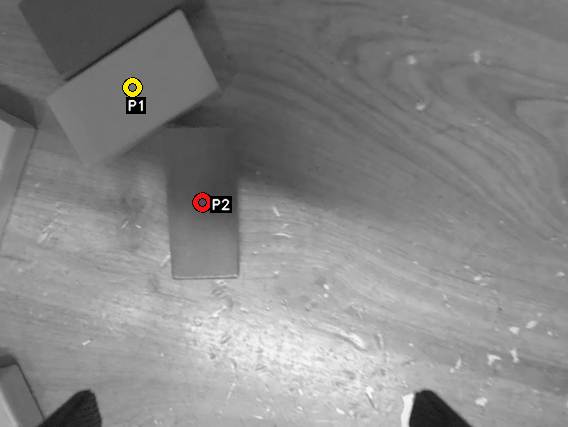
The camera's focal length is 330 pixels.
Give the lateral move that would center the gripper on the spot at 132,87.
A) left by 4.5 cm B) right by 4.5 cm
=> A) left by 4.5 cm
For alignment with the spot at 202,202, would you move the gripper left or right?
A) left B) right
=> A) left
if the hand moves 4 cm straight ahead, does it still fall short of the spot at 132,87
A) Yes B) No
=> A) Yes
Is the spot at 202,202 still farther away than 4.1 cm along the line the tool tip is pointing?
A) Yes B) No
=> A) Yes
